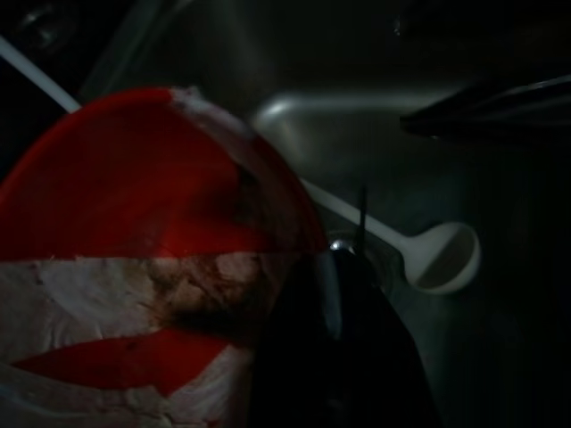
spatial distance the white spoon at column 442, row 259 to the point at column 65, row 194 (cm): 30.6
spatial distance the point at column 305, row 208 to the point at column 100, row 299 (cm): 11.3
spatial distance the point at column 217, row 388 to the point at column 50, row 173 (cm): 10.0
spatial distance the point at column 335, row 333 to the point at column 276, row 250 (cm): 6.2
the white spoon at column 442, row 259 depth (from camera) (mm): 335
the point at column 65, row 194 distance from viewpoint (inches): 5.5
